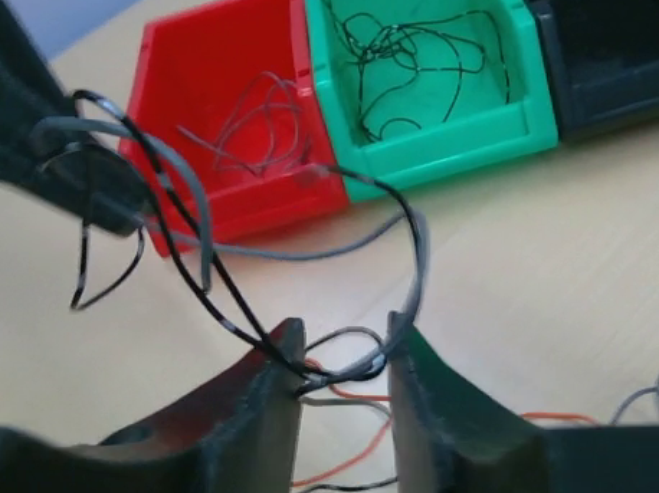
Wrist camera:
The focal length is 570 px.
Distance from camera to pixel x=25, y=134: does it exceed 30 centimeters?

no

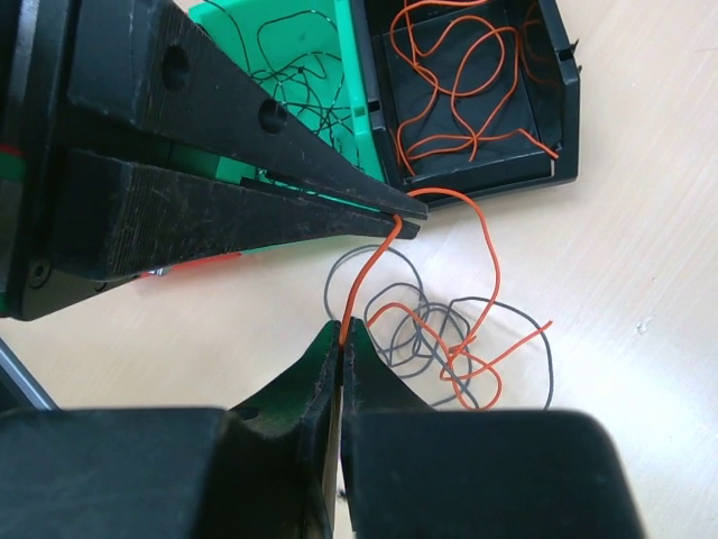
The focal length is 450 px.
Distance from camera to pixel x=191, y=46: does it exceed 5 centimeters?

yes

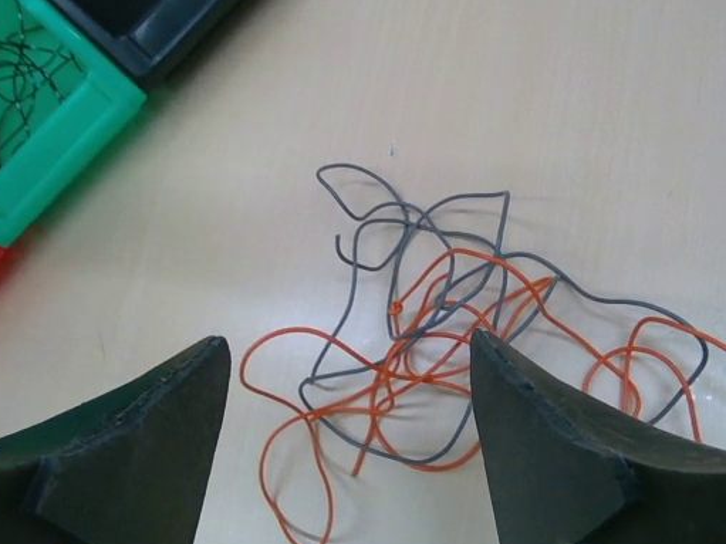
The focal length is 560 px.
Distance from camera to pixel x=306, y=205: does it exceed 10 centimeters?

yes

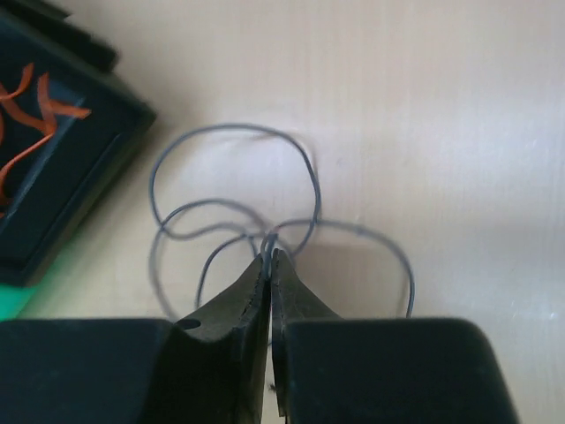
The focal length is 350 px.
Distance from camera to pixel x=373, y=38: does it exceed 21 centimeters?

no

